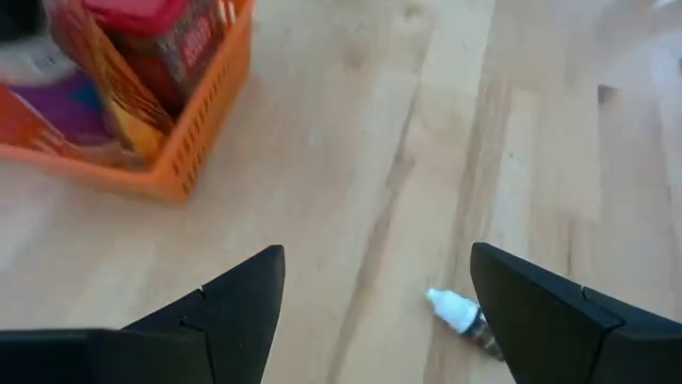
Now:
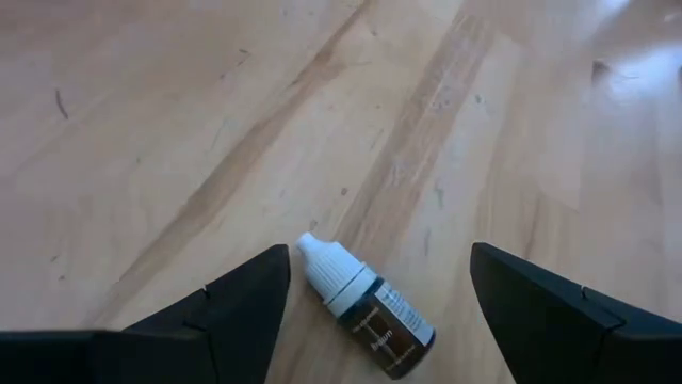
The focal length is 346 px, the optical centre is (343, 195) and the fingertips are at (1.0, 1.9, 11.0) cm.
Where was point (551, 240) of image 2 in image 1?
[584, 255]
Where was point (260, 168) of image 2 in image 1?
[389, 252]
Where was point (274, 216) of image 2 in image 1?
[406, 280]
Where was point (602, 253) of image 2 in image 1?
[621, 256]
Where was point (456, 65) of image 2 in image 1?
[489, 130]
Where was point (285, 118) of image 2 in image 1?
[391, 211]
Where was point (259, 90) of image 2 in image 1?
[369, 197]
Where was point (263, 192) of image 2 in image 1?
[394, 265]
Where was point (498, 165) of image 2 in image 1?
[535, 205]
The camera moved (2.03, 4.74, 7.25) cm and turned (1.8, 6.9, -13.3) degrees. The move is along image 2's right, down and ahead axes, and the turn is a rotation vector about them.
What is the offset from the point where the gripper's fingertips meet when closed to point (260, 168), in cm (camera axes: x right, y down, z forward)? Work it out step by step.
In image 1: (389, 252)
Lens distortion: small
Corrected for the turn = (389, 252) rotated by (-1.8, -6.9, 13.3) degrees = (332, 267)
Parallax in y = 267 - 168 = 99 px
Pixels from centre = 267 - 195 = 72 px
Depth = (focal length × move down - pixels from centre × move ahead) / parallax = (346 × 4.74 - 72 × 7.25) / 99 = (1640.04 - 522) / 99 = 1118.04 / 99 = 11.3 cm
Right of the camera = (x - centre x) × depth / focal length = (260 - 343) × 11.3 / 346 = -2.7 cm
Down from the camera = (y - centre y) × depth / focal length = (168 - 195) × 11.3 / 346 = -0.9 cm
Offset = (right, down, depth) - fingertips = (-2.7, -0.9, 11.3) - (1.0, 1.9, 11.0) = (-3.7, -2.8, 0.3) cm
Between the fingers? no
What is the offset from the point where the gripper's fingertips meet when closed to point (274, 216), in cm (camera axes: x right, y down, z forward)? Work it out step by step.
In image 1: (406, 280)
Lens distortion: small
Corrected for the turn = (406, 280) rotated by (-1.8, -6.9, 13.3) degrees = (342, 298)
Parallax in y = 298 - 216 = 82 px
Pixels from centre = 298 - 195 = 103 px
Depth = (focal length × move down - pixels from centre × move ahead) / parallax = (346 × 4.74 - 103 × 7.25) / 82 = (1640.04 - 746.75) / 82 = 893.29 / 82 = 10.9 cm
Right of the camera = (x - centre x) × depth / focal length = (274 - 343) × 10.9 / 346 = -2.2 cm
Down from the camera = (y - centre y) × depth / focal length = (216 - 195) × 10.9 / 346 = 0.7 cm
Offset = (right, down, depth) - fingertips = (-2.2, 0.7, 10.9) - (1.0, 1.9, 11.0) = (-3.2, -1.2, -0.1) cm
Between the fingers? maybe
